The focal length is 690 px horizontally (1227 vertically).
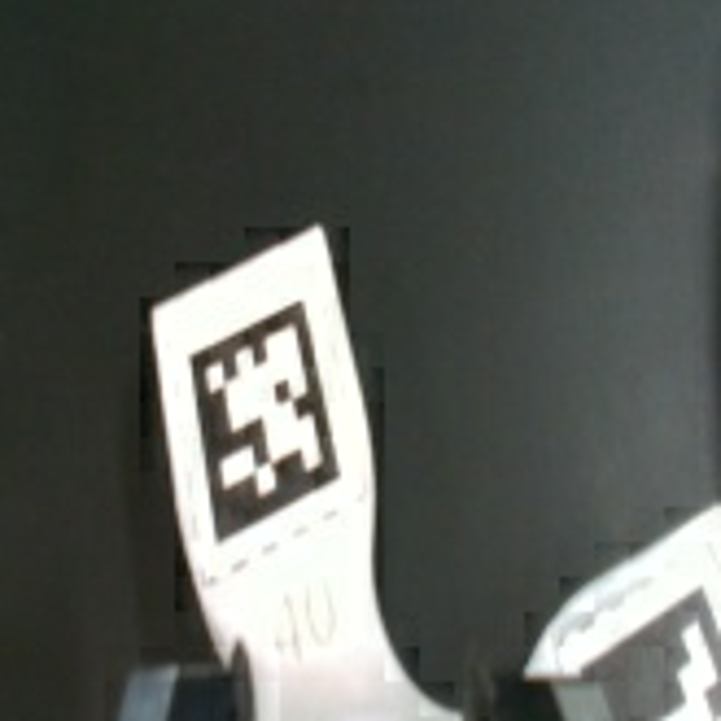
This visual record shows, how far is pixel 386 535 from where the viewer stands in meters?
0.11

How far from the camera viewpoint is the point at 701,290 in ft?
0.42

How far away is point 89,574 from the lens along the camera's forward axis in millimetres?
112

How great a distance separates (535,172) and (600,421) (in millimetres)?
32

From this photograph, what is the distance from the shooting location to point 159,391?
12.2 cm

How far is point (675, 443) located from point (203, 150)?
0.09 meters

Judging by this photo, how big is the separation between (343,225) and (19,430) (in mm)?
63

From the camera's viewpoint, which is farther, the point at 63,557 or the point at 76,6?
the point at 76,6

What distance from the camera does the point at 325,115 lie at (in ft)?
0.46

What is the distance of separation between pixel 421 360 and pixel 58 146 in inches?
3.09

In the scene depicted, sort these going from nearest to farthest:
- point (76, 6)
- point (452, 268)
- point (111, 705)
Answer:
point (111, 705) → point (452, 268) → point (76, 6)

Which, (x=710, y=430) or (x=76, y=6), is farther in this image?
(x=76, y=6)

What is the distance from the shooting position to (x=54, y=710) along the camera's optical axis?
0.346ft

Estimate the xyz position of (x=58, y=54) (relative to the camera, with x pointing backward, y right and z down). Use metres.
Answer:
(-0.146, -0.065, -0.037)

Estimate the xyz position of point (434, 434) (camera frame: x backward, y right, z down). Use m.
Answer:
(-0.120, 0.013, 0.007)

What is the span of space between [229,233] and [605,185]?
7.3cm

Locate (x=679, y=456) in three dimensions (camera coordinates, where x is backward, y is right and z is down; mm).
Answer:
(-119, 53, 9)

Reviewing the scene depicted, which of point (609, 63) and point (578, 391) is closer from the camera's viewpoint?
point (578, 391)

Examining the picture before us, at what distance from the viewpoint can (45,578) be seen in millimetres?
112

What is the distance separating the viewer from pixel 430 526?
4.52 inches

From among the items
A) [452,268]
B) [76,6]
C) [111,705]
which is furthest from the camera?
[76,6]

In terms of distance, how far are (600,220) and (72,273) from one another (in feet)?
0.33

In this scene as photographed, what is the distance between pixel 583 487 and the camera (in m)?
0.12
